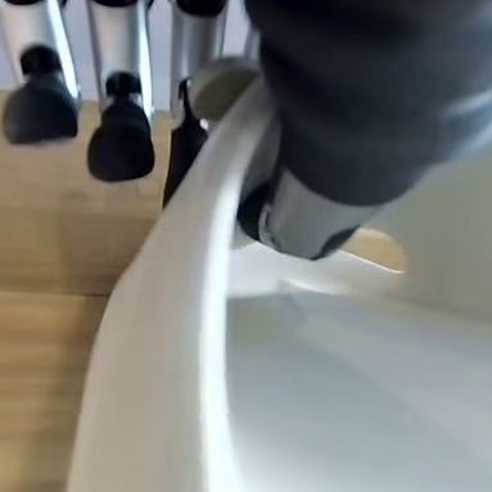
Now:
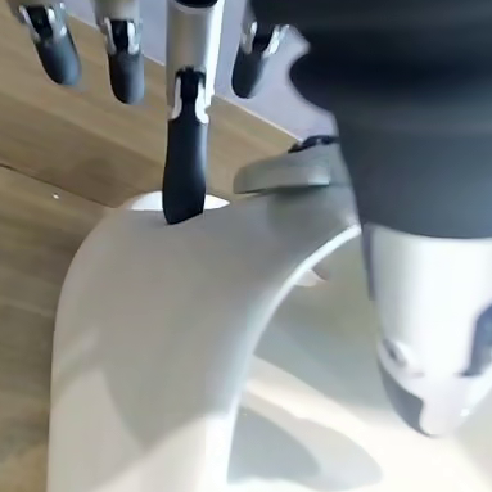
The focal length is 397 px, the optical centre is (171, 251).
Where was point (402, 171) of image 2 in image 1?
on the gripper
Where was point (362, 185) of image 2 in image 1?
on the gripper
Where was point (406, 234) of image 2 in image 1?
on the gripper
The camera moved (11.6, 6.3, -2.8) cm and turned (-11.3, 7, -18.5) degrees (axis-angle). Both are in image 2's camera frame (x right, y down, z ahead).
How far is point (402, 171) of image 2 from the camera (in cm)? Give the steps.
In image 1: it moves with the camera, so can't triangulate
Depth by eye ≈ 6.2 cm
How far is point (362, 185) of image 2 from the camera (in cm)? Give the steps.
In image 1: it moves with the camera, so can't triangulate
Depth by eye ≈ 6.8 cm
